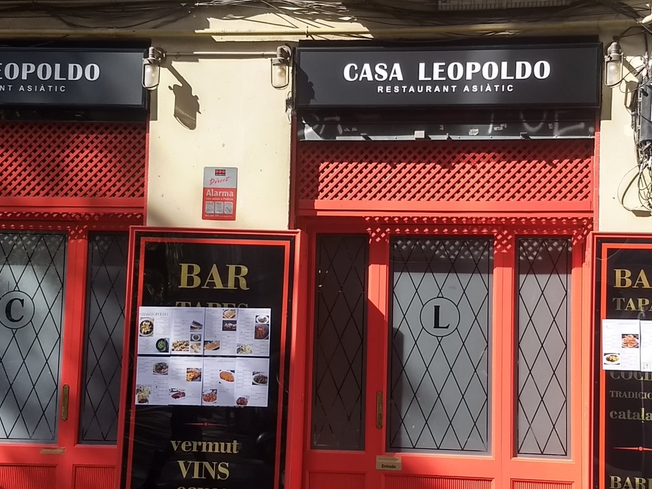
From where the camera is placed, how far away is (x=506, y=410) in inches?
255

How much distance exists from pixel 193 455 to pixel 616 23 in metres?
4.03

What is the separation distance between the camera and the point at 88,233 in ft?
23.0

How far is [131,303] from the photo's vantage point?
6.48 m

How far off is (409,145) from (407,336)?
4.38 ft

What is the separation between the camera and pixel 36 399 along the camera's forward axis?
696 centimetres

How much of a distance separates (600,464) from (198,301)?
2831 mm

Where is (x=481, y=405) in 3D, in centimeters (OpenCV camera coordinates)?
(108, 111, 657)

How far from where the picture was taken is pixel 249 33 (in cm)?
679

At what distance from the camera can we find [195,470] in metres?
6.34

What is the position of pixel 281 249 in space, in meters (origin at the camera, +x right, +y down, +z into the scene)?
(-0.30, 0.03, 6.43)

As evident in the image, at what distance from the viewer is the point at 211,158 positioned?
264 inches

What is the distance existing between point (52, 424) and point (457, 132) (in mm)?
3554

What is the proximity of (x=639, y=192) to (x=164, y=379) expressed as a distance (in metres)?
3.40

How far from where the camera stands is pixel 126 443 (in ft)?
21.0

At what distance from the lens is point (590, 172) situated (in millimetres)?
6469

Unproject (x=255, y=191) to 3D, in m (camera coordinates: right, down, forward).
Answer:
(-0.49, -0.36, 6.64)

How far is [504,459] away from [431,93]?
8.35 feet
